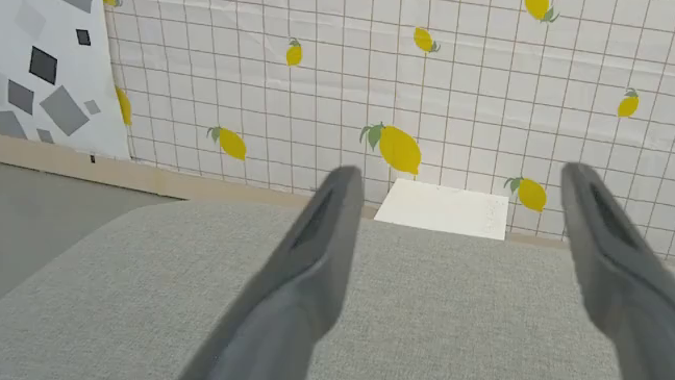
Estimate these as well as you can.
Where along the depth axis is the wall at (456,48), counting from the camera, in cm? It's roughly 83.1 cm from the lens.
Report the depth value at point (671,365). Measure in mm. Looks like 59 mm.
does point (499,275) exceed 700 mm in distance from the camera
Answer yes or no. no
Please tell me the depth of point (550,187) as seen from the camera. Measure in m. 0.885 m from the camera.
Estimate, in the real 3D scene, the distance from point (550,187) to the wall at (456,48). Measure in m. Best guess: 0.308 m.
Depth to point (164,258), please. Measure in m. It's 0.420 m away.
